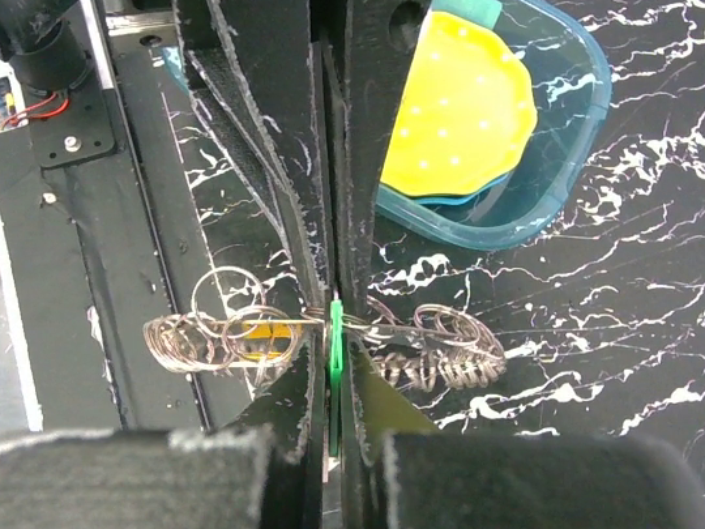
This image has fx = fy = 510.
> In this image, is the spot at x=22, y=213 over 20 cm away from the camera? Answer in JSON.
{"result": true}
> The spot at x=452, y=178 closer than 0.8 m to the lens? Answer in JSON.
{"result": true}
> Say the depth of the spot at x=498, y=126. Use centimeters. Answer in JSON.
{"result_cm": 47.6}
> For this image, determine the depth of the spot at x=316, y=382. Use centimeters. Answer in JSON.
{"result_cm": 10.1}
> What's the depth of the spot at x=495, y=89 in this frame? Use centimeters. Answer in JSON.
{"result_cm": 48.8}
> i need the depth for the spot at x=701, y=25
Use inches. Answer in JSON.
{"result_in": 23.1}
